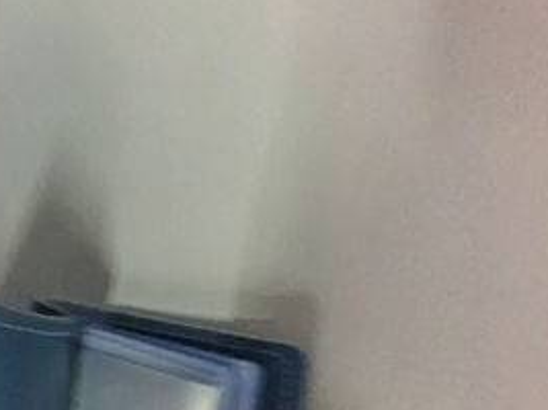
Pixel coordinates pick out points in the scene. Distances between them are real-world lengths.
Measure how far the spot at pixel 152,7 and the spot at pixel 411,87 are from each other. 7.6 cm
Compute the depth of the spot at pixel 489,171 in camera coordinates. 15.2 cm
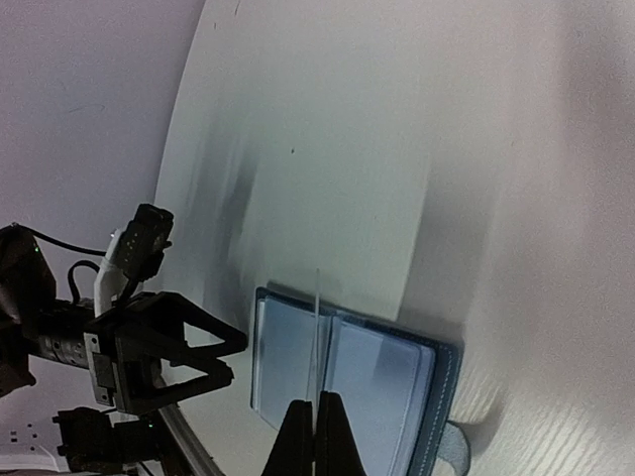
Measure how far the spot at pixel 287,31 and the spot at pixel 352,322 are from each other. 25.1 cm
Compute the depth of the spot at pixel 564,155 in camera coordinates. 11.7 cm
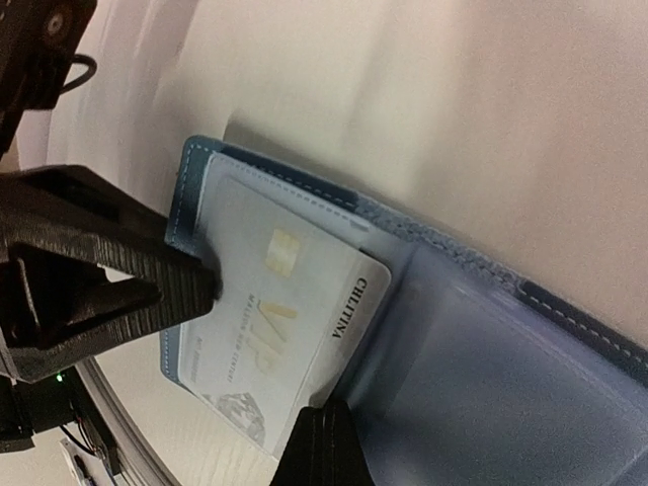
Measure how far the spot at pixel 297,186 and the spot at pixel 403,239 are from each other. 3.1 cm
Compute the depth of the spot at pixel 375,216 in camera coordinates. 8.1 cm
